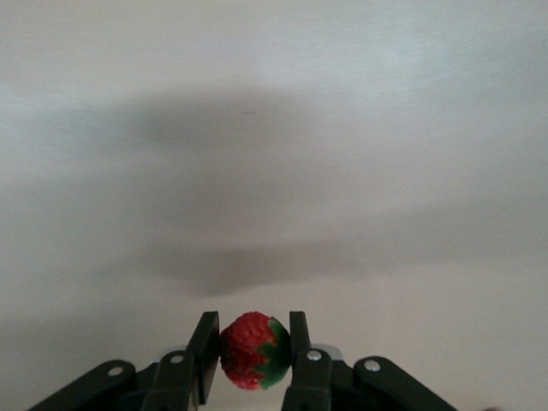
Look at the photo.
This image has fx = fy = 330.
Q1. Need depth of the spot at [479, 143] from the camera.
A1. About 7.9 in from the camera.

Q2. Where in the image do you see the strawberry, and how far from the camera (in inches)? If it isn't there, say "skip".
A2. [249, 349], 5.3 in

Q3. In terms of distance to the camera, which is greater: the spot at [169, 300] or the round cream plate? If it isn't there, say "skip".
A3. skip

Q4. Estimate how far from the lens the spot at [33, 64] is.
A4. The camera is 7.7 in from the spot at [33, 64].

